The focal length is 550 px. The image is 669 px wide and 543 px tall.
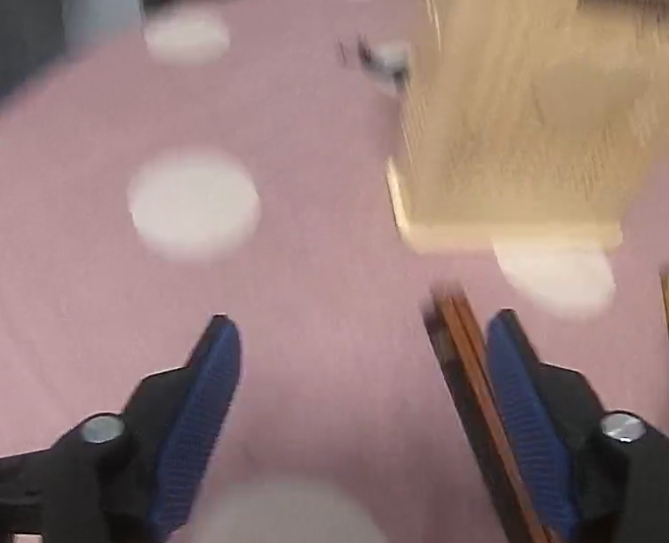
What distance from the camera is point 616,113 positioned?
21.0cm

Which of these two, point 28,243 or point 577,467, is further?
point 28,243

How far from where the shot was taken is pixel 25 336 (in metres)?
0.22

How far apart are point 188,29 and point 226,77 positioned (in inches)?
3.41

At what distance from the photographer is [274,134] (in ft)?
1.06

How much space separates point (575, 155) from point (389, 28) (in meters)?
0.26

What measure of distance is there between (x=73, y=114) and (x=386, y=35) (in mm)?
260

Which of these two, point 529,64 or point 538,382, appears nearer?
point 538,382

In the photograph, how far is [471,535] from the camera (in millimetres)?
180

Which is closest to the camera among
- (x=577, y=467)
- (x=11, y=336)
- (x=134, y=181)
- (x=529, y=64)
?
(x=577, y=467)

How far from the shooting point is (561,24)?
0.17m

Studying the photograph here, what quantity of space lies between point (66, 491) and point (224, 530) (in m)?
0.12

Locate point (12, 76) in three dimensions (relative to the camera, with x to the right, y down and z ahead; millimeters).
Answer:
(-536, -295, 742)

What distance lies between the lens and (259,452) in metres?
0.20

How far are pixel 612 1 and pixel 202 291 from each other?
8.31 inches

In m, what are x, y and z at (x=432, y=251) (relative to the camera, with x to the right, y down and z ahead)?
(0.049, -0.009, 0.270)

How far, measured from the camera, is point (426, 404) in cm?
21.5

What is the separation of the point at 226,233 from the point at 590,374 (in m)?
0.19

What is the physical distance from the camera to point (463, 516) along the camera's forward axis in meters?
0.18

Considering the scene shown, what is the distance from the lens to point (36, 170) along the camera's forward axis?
0.28m

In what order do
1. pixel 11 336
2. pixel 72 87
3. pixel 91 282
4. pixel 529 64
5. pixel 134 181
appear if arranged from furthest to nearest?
pixel 72 87 → pixel 134 181 → pixel 91 282 → pixel 11 336 → pixel 529 64

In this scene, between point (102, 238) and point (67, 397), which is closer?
point (67, 397)

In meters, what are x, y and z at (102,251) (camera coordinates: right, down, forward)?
(-0.114, -0.007, 0.251)
